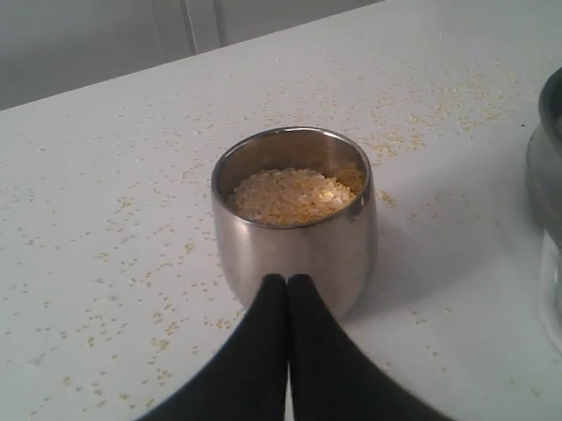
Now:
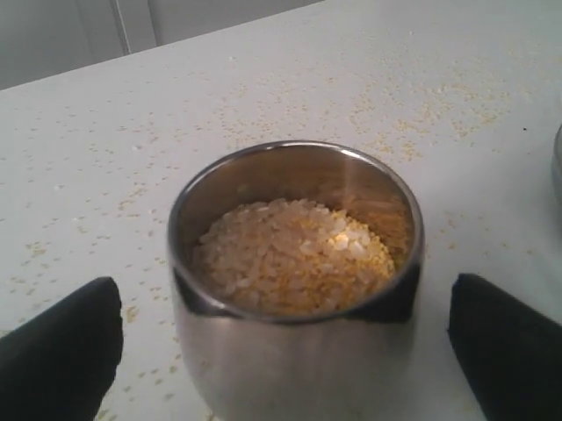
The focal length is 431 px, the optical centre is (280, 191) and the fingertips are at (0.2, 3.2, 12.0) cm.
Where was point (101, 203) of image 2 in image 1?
[170, 173]
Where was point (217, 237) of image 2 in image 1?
[245, 189]
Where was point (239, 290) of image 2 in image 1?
[254, 220]
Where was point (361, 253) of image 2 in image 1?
[340, 204]
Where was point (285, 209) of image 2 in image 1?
[293, 174]
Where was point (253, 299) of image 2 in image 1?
[262, 223]
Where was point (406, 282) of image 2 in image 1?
[355, 204]
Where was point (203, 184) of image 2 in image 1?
[236, 153]
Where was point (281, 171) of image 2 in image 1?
[291, 147]
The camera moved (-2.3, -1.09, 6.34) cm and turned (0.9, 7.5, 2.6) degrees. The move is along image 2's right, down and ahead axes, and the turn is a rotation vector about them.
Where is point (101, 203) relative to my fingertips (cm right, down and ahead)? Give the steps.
In image 1: (170, 173)
Lens distortion: small, but the point shifts too little to triangulate reliably
Depth by eye ≈ 23.5 cm
Right of the camera = (x - centre x) × depth / focal length = (101 - 280) × 23.5 / 431 = -9.8 cm
Down from the camera = (y - centre y) × depth / focal length = (203 - 191) × 23.5 / 431 = 0.7 cm
Offset = (right, down, depth) - fingertips = (-9.8, 0.7, 23.5) - (0.2, 3.2, 12.0) = (-10.0, -2.5, 11.5) cm
Is that point where the fingertips would close? no
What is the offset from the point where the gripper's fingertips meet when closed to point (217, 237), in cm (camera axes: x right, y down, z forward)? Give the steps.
In image 1: (245, 189)
Lens distortion: small
With the camera's turn undone = (245, 189) rotated by (-0.9, -7.5, -2.6) degrees = (187, 199)
Parallax in y = 199 - 237 = -38 px
Pixels from centre = 199 - 191 = 8 px
Depth = (focal length × move down - pixels from centre × move ahead) / parallax = (431 × (-1.09) - 8 × 6.34) / (-38) = (-469.79 - 50.72) / (-38) = -520.51 / (-38) = 13.7 cm
Right of the camera = (x - centre x) × depth / focal length = (217 - 280) × 13.7 / 431 = -2.0 cm
Down from the camera = (y - centre y) × depth / focal length = (237 - 191) × 13.7 / 431 = 1.5 cm
Offset = (right, down, depth) - fingertips = (-2.0, 1.5, 13.7) - (0.2, 3.2, 12.0) = (-2.2, -1.7, 1.7) cm
Is that point where the fingertips would close? no
